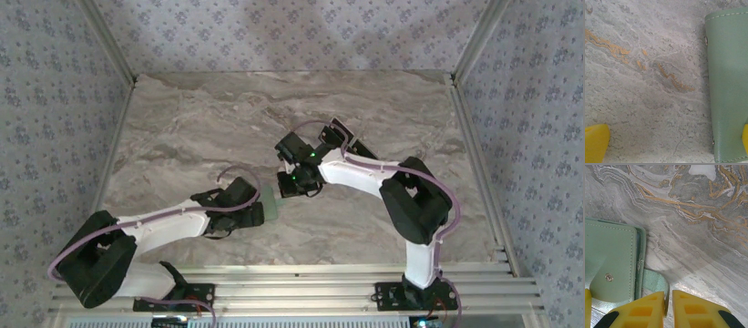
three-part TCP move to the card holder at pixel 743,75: 4.3 centimeters to the right, 3.9 centimeters up, 0.9 centimeters forward
